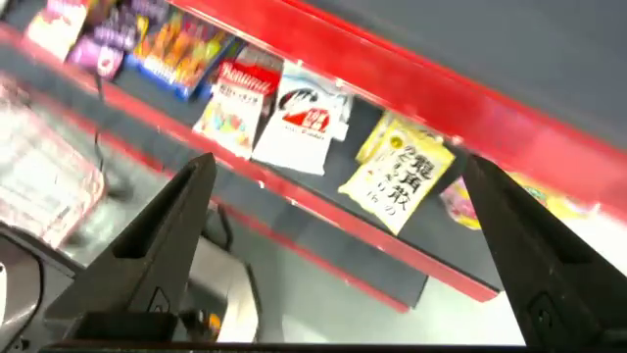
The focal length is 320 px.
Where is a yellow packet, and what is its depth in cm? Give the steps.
Location: (390, 182)
Opposite edges: (373, 156), (425, 195)
Apparent size = sqrt((425 - 373)**2 + (195 - 156)**2) = 65 px
Real size ~ 11.7 cm
Distance = focal length * real size / apparent size = 320 * 11.7 / 65 = 57.6 cm
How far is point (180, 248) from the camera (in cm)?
9.3
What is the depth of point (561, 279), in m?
0.07
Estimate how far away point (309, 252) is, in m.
0.98
